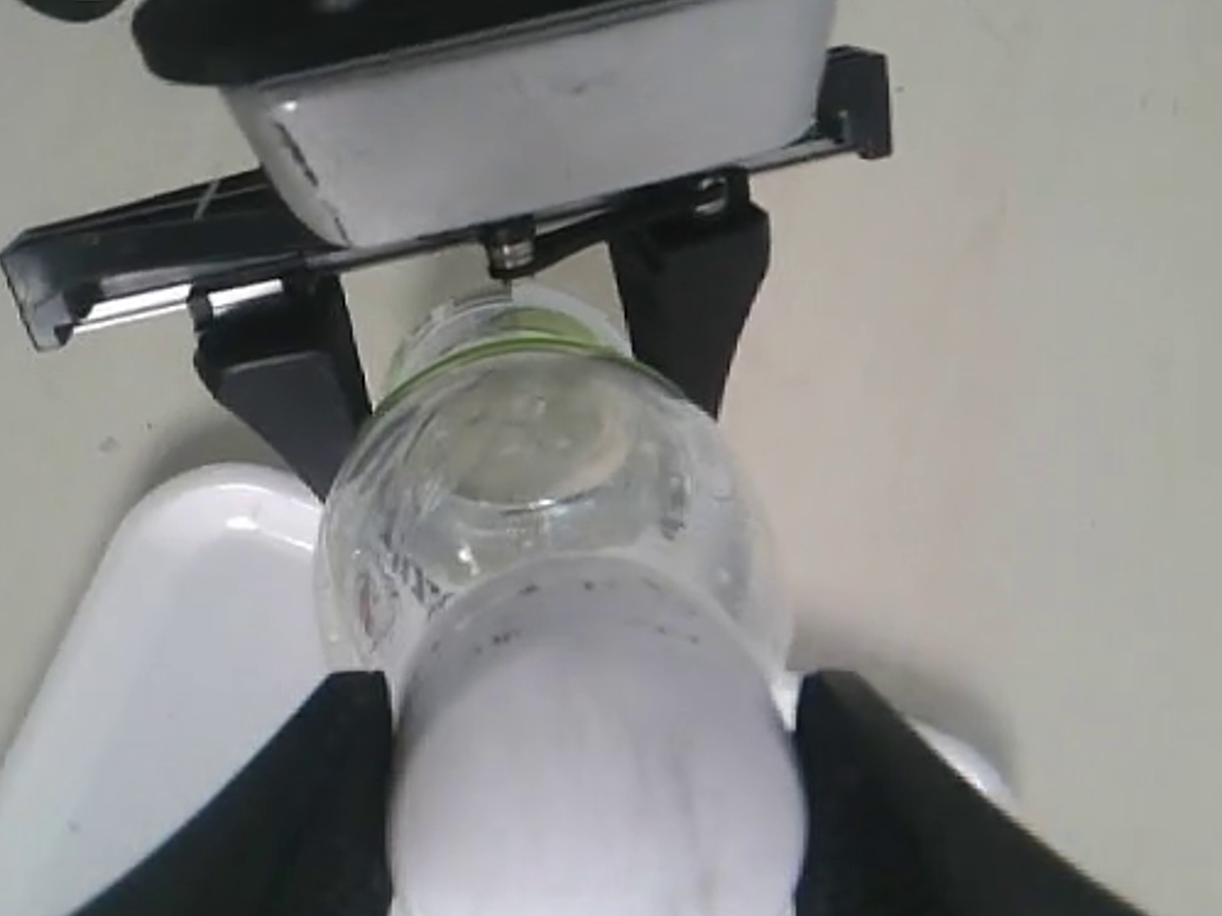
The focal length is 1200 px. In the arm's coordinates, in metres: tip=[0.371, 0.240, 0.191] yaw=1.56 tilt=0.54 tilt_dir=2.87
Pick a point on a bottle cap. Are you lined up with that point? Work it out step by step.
Bottle cap: pixel (601, 784)
Spot straight below the gripper: (449, 676)
Offset right in the picture ≈ -0.005 m (measured in the arm's xy plane; from this camera angle, the point appears right of the landing spot)
Offset up in the picture ≈ 0.002 m
Picture right, in the arm's axes = (cos(yaw), sin(yaw)) = (cos(1.56), sin(1.56)) = (0.011, 1.000)
Picture up, in the arm's axes = (-sin(yaw), cos(yaw)) = (-1.000, 0.011)
Move = offset right × picture right + offset up × picture up = -0.005 × (0.011, 1.000) + 0.002 × (-1.000, 0.011) = (-0.002, -0.005) m
Target = tip + move = (0.371, 0.240) + (-0.002, -0.005) = (0.369, 0.235) m
Distance to move = √((-0.002)² + (-0.005)²) = 0.005 m
Lined up (within 0.02 m)? 0.005 < 0.02, so yes
